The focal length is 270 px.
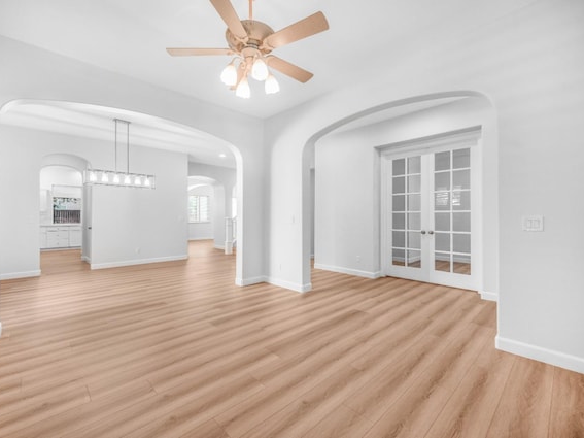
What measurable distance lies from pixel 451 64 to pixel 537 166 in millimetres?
1281

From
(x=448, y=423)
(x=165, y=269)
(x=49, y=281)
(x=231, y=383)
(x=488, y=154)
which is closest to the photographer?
(x=448, y=423)

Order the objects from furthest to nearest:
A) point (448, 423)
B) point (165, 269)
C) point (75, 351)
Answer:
point (165, 269) → point (75, 351) → point (448, 423)

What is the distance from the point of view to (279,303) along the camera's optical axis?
3791mm

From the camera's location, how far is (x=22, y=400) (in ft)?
5.61

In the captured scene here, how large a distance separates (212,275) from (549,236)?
509 cm

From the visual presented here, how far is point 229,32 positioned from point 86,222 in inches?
299

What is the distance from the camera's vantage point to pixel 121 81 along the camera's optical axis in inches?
131

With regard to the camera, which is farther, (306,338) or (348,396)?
(306,338)

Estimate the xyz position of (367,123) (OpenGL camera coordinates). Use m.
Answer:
(1.46, 1.87, -5.33)

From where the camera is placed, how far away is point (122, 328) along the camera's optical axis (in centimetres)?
289

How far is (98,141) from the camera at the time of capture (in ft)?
20.5

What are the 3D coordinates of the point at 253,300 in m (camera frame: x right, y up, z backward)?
(-0.57, -1.19, -3.91)

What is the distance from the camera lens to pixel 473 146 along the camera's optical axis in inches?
178

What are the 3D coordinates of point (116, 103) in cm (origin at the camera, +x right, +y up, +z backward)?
(-220, 145, -329)

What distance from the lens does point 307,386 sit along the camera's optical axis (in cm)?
193

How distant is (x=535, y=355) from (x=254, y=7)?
3831 mm

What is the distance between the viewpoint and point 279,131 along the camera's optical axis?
4.75 meters

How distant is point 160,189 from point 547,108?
7534mm

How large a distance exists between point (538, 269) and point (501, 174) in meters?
0.88

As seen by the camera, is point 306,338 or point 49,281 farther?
point 49,281

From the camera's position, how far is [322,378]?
6.68 feet

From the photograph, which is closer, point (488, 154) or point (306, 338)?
point (306, 338)
